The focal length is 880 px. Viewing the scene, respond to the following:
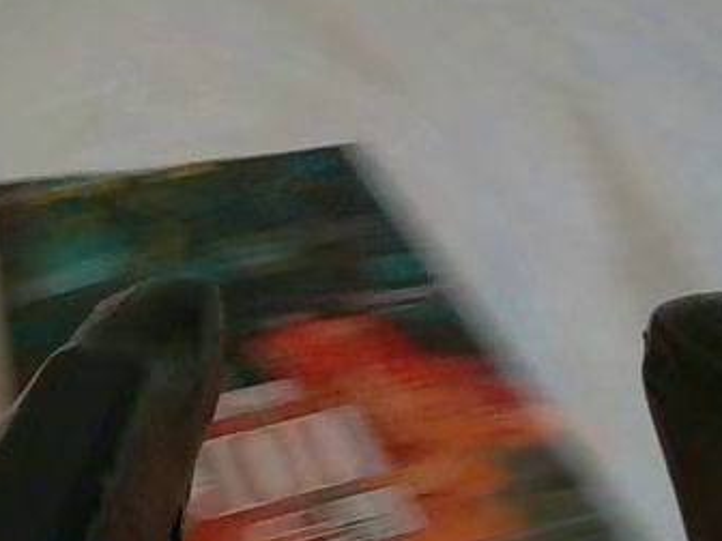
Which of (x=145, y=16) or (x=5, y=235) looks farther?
(x=145, y=16)

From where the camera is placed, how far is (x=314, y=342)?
26.5 centimetres

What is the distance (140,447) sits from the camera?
6.9 centimetres

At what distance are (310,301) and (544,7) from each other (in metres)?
0.315

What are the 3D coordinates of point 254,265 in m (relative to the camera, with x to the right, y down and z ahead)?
(-0.036, -0.002, 0.289)

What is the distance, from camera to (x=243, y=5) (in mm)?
492

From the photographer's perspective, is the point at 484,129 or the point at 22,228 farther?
the point at 484,129

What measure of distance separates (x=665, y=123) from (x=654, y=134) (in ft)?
0.049

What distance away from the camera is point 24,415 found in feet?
0.225

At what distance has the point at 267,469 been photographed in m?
0.227

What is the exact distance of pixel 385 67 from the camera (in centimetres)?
44.1

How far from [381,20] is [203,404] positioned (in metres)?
0.420

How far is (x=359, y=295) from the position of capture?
0.934ft

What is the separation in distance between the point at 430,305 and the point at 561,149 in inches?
5.46

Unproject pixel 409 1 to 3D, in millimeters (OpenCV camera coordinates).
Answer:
(28, -159, 512)

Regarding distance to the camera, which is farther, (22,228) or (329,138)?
(329,138)

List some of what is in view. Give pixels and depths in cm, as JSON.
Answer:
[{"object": "book", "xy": [312, 428], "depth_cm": 23.9}]

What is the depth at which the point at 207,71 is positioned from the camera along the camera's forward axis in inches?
16.69
